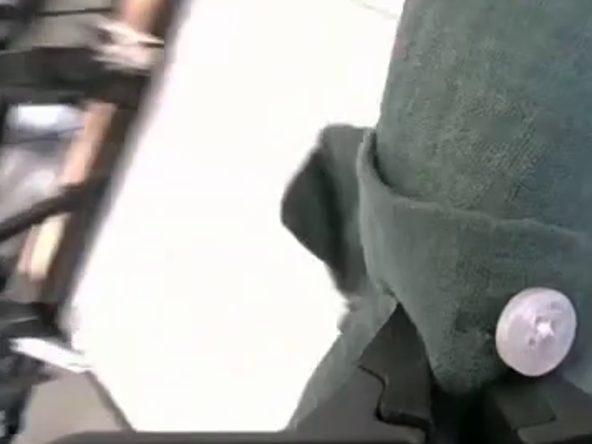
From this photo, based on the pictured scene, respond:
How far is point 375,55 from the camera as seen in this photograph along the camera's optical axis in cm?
51.6

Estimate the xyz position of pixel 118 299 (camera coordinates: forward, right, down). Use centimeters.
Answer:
(75.4, -23.1, 10.3)

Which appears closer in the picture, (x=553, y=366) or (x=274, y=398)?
(x=553, y=366)

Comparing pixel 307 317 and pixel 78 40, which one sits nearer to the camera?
pixel 307 317

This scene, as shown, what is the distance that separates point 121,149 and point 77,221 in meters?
0.134

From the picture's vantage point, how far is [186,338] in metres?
0.643

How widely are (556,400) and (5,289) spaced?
23.70 inches

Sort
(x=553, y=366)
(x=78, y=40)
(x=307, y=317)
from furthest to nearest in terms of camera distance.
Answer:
(x=78, y=40) → (x=307, y=317) → (x=553, y=366)

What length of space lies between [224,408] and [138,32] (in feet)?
1.667

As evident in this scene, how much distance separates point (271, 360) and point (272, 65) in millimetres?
323

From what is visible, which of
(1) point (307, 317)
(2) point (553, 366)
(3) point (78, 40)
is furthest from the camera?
(3) point (78, 40)

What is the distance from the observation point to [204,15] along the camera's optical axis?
0.723 m

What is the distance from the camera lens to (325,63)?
1.835ft

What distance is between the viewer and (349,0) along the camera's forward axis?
550mm

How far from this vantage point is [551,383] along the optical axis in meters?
0.065

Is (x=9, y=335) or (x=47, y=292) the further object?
(x=47, y=292)

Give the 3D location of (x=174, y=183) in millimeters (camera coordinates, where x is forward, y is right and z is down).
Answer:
(712, -149, -49)

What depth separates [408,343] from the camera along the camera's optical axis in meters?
0.079

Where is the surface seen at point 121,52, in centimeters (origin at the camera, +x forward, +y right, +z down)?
(75.3, -22.5, -22.4)

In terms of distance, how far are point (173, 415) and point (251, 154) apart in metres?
0.309

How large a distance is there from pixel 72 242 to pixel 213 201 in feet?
1.039

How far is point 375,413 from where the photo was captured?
2.38 inches

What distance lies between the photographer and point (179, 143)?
717mm
